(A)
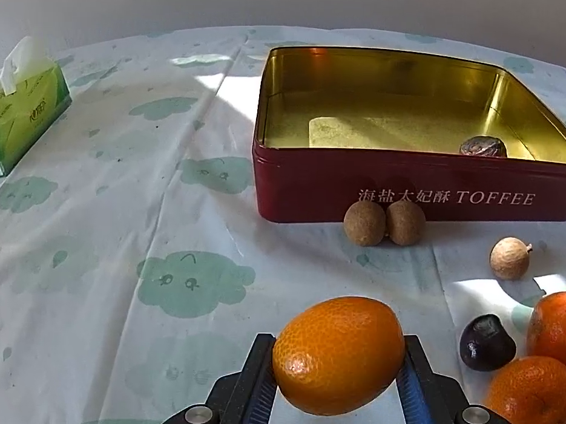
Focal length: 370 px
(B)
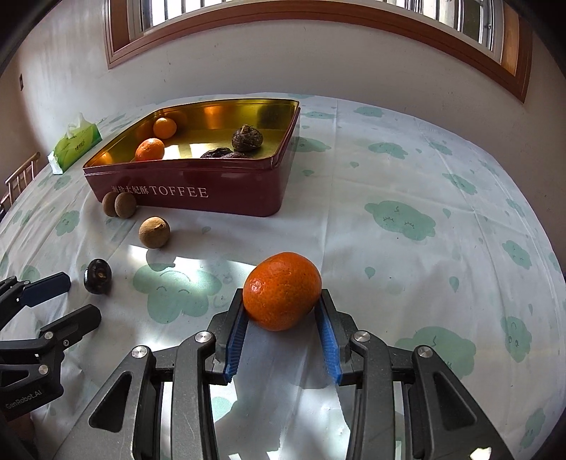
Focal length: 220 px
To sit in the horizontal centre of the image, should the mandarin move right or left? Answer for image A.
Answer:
Left
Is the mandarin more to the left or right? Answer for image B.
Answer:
Left
